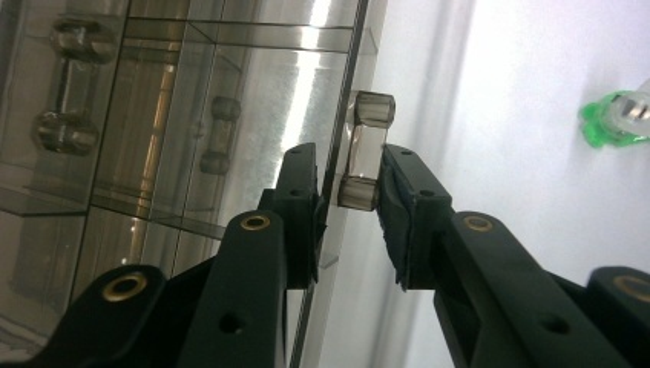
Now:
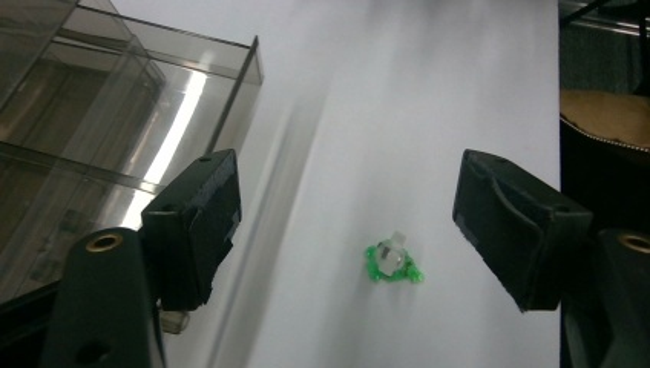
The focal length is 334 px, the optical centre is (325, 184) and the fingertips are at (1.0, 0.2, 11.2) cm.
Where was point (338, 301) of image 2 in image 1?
[545, 174]
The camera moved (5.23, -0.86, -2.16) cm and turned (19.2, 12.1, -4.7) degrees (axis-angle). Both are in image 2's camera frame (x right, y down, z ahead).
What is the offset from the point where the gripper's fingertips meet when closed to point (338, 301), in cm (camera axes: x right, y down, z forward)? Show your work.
Same point in image 1: (545, 174)
Lens distortion: small
Corrected for the turn = (545, 174) rotated by (-19.2, -12.1, 4.7) degrees = (459, 299)
Parallax in x = 459 − 338 = 121 px
Pixels from centre = 459 − 325 = 134 px
Depth = (focal length × move right − pixels from centre × move ahead) ÷ parallax = (334 × 5.23 − 134 × (-2.16)) ÷ 121 = (1746.82 − (-289.44)) ÷ 121 = 2036.26 ÷ 121 = 16.8 cm
Right of the camera = (x − centre x) × depth ÷ focal length = (338 − 325) × 16.8 ÷ 334 = 0.7 cm
Down from the camera = (y − centre y) × depth ÷ focal length = (301 − 184) × 16.8 ÷ 334 = 5.9 cm
From the fingertips = (right, down, depth) − fingertips = (0.7, 5.9, 16.8) − (1.0, 0.2, 11.2) = (-0.3, 5.7, 5.6) cm
Is that point where the fingertips would close? no
